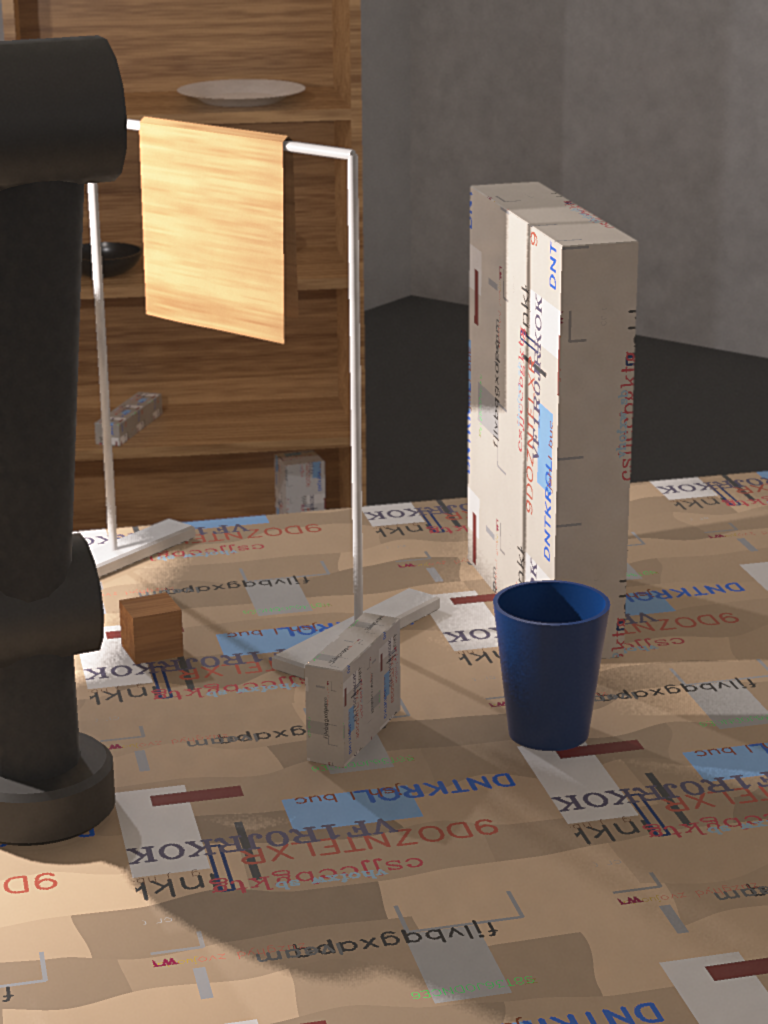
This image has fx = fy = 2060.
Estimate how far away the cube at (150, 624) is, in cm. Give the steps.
Actual size: about 4.8 cm
Edge pixels: (146, 596), (156, 660)
Size in the image = sqrt((156 - 146)^2 + (660 - 596)^2) = 65 px
Depth = focal length * actual size / size in the image = 2060 * 4.8 / 65 = 152.1 cm
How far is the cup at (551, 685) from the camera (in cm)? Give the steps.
Actual size: about 11.3 cm
Edge pixels: (551, 580), (551, 750)
Size in the image = 750 - 580 = 170 px
Depth = focal length * actual size / size in the image = 2060 * 11.3 / 170 = 136.9 cm
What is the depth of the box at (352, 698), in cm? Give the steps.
Actual size: about 9.1 cm
Edge pixels: (352, 623), (352, 758)
Size in the image = 758 - 623 = 135 px
Depth = focal length * actual size / size in the image = 2060 * 9.1 / 135 = 138.9 cm
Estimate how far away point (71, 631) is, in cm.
120.9
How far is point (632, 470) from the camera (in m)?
4.17
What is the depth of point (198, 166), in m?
1.48
